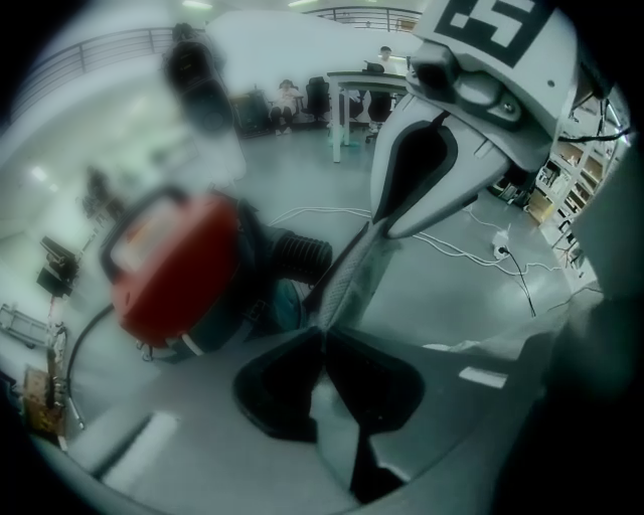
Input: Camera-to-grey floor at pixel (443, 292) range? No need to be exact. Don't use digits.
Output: Nineteen inches
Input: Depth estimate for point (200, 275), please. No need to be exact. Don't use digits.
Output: Five inches
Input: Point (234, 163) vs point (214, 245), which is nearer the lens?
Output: Point (214, 245)
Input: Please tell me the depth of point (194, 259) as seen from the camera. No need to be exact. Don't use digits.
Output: Four inches
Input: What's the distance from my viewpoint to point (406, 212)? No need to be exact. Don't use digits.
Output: Four inches
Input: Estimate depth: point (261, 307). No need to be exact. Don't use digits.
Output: Seven inches
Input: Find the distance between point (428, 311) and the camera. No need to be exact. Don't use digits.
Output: Eighteen inches
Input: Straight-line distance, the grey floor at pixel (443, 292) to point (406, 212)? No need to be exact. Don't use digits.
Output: Twenty-three inches
